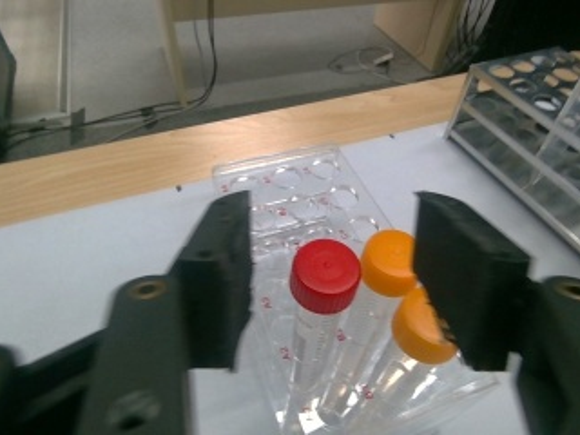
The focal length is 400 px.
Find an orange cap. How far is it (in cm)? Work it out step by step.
Pixel: (417, 334)
Edge pixels: (402, 302), (437, 364)
Size in the image = sqrt((437 - 402)^2 + (364 - 302)^2) = 71 px
True size ≈ 2.0 cm
Depth = focal length * true size / size in the image = 400 * 2.0 / 71 = 11.3 cm
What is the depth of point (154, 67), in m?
1.79
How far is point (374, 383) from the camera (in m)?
0.15
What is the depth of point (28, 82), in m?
1.65
